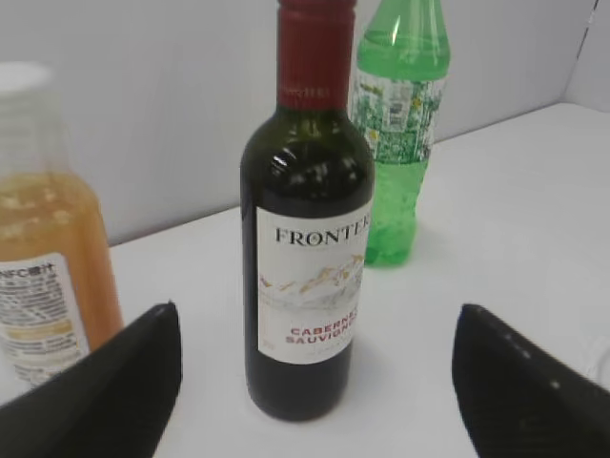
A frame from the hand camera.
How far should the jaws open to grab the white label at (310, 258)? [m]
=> 0.047 m.
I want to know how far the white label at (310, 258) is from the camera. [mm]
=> 194 mm.
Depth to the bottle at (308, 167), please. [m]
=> 0.180 m.
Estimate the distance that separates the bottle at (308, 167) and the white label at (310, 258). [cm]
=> 3.9 cm.
